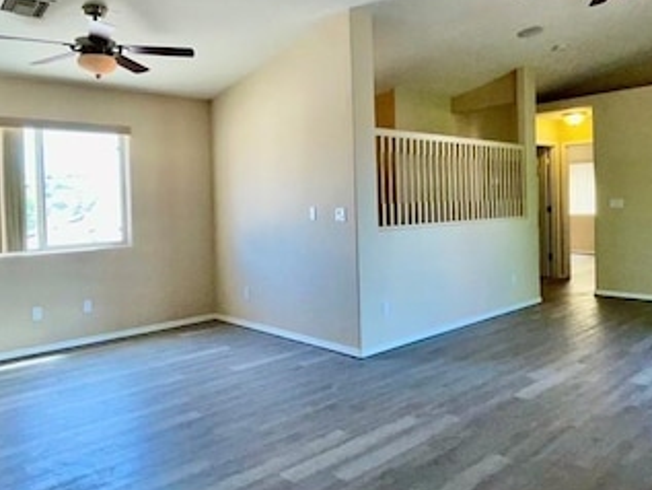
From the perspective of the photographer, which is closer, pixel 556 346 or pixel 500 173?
pixel 556 346

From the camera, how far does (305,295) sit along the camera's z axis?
5237 mm

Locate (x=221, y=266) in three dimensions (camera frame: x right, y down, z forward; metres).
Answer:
(-1.19, 0.22, 6.54)

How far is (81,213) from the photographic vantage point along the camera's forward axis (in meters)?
5.82

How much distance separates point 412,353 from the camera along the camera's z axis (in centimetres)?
474

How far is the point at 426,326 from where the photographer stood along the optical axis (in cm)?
527

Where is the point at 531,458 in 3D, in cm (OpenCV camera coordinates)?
(108, 108, 275)

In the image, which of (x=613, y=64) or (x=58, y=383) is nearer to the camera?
(x=58, y=383)

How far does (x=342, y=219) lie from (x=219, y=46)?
1928 mm

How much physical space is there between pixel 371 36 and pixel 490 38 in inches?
65.0

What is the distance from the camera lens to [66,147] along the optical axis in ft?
18.6

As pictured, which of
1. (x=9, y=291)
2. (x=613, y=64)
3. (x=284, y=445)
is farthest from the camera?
(x=613, y=64)

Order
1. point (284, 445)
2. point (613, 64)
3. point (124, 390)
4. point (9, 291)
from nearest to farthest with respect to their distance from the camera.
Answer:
point (284, 445)
point (124, 390)
point (9, 291)
point (613, 64)

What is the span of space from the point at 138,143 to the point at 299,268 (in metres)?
2.36

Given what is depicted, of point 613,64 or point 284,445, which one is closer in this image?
point 284,445

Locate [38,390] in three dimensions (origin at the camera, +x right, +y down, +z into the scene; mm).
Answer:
(-2120, 1057, 4358)

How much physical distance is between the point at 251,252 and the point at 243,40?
88.2 inches

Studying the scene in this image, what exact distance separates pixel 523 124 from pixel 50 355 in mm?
5737

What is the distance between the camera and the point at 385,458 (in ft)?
9.39

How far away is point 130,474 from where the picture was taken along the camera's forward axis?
2.90 meters

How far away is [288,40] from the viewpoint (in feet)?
16.1

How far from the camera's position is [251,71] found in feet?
18.3

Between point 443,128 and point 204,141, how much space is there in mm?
3518
